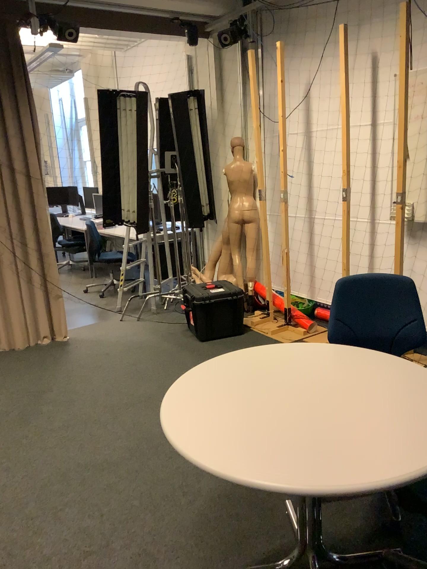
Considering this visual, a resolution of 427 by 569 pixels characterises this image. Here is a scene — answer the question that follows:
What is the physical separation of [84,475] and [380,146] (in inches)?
120

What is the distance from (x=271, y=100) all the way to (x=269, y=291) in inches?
68.4

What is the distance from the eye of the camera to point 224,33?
434 centimetres

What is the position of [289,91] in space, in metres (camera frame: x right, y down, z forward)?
(0.69, -1.68, 4.25)

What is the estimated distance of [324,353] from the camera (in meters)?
1.94

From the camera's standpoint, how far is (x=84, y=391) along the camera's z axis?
10.9 ft

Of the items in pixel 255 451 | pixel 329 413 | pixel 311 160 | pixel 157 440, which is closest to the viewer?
pixel 255 451

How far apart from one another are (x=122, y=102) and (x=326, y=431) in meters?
3.95

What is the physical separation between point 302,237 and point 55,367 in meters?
2.42

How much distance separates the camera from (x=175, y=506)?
2.13 metres

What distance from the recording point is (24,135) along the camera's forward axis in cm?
402

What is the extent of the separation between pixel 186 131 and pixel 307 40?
137cm

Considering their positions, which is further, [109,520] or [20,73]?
[20,73]

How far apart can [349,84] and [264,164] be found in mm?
900

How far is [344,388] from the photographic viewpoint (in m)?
1.62

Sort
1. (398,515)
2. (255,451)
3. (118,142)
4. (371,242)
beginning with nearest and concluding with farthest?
1. (255,451)
2. (398,515)
3. (371,242)
4. (118,142)

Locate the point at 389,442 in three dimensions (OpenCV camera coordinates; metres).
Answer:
(0.48, 0.45, 1.29)

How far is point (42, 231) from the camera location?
4.21 meters

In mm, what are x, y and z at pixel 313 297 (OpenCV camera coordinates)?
(950, 184, 4445)

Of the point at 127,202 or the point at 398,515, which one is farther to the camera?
the point at 127,202

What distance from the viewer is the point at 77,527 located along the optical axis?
81.1 inches

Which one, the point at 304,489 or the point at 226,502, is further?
the point at 226,502

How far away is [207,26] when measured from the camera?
437cm
